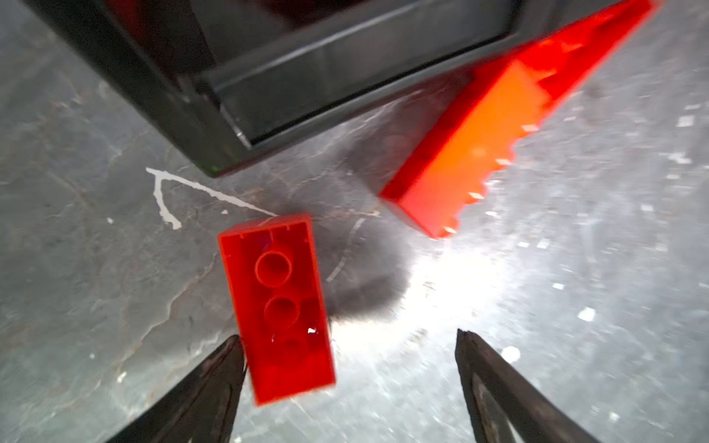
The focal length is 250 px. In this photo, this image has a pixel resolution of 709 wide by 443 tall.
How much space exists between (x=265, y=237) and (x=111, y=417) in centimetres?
10.6

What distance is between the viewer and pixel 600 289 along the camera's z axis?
142mm

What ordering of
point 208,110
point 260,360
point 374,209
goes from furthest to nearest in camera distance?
1. point 374,209
2. point 260,360
3. point 208,110

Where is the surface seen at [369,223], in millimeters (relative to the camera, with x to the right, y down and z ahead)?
(7, 6, 116)

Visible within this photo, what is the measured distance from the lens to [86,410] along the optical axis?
0.355ft

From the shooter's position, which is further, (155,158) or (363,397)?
(363,397)

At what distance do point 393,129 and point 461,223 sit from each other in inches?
2.16

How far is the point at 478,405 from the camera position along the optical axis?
0.082 m

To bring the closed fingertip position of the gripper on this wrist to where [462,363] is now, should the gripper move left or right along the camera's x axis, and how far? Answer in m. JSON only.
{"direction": "right", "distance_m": 0.041}

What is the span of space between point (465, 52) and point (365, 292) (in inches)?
3.87

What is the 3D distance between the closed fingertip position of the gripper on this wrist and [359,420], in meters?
0.062

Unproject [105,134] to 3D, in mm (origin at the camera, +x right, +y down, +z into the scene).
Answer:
(-97, -28, 97)

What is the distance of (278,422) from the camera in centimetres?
12.2

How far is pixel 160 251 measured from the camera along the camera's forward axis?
105 millimetres

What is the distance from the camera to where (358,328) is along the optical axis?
12.2 cm

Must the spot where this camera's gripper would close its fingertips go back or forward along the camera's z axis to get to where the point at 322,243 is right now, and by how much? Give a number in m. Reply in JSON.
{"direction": "forward", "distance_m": 0.020}

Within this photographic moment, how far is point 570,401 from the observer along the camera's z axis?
14.9cm

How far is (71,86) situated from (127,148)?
2.7cm

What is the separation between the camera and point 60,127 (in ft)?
0.309

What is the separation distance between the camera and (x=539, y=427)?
0.182 ft

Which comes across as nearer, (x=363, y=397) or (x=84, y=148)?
(x=84, y=148)

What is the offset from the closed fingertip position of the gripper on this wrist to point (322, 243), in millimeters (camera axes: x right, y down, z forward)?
(-14, -36, 20)

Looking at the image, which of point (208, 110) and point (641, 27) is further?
point (641, 27)

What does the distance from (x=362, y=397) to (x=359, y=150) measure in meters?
0.116

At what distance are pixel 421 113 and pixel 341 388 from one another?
0.430ft

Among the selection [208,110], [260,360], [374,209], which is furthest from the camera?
[374,209]

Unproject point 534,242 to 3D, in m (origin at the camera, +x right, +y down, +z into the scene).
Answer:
(0.096, 0.016, 0.132)
